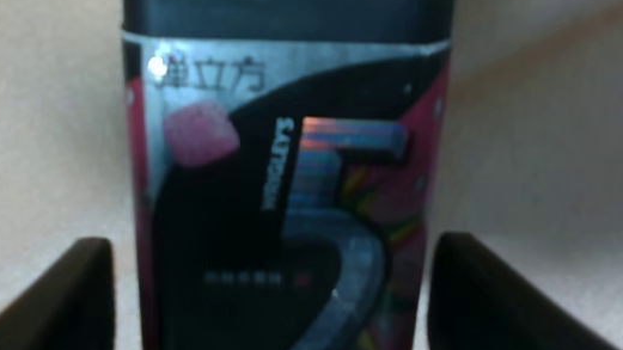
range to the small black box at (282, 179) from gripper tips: 3.3 centimetres
